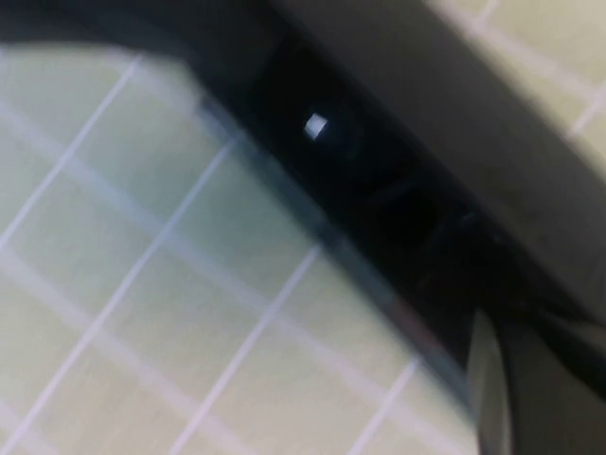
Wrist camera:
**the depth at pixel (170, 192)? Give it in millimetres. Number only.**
209

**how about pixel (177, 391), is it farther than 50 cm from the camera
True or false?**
False

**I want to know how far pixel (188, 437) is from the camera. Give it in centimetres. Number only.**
19.2

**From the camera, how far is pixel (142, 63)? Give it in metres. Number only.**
0.219

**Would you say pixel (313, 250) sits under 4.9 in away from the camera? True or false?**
False

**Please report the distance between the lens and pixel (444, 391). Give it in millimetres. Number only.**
185

